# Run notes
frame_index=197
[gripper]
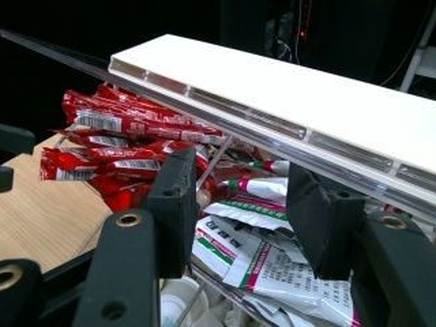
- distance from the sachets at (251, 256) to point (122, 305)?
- about 4.6 inches
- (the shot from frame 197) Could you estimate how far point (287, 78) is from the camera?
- about 7.6 inches
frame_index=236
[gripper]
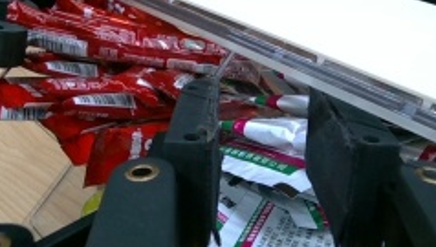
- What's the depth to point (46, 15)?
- about 8.7 inches
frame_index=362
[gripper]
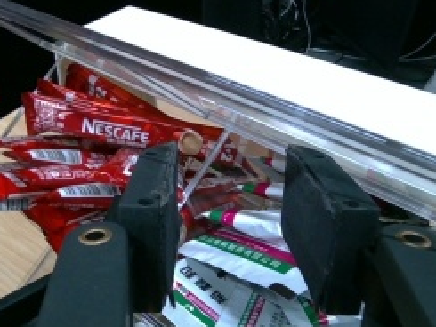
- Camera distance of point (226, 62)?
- about 8.0 inches
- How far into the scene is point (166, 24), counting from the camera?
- about 9.6 inches
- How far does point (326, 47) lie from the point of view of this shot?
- about 75.3 inches
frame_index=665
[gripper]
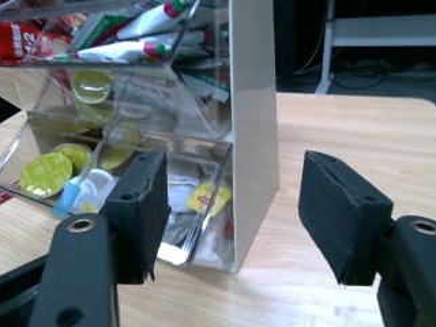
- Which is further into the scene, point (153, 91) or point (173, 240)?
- point (173, 240)
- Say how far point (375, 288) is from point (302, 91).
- about 66.8 inches
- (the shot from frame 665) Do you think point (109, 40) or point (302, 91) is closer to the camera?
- point (109, 40)
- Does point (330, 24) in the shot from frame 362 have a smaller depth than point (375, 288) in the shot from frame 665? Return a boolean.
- false
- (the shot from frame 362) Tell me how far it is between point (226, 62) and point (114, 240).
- about 6.0 inches
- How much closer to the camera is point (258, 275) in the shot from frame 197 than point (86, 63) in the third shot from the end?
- 3.4 inches
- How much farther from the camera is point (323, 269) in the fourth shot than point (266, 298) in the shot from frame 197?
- 4.9 inches
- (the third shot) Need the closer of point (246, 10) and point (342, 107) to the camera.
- point (342, 107)
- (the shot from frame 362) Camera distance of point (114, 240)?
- about 2.7 inches
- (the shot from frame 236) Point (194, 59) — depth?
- about 8.9 inches
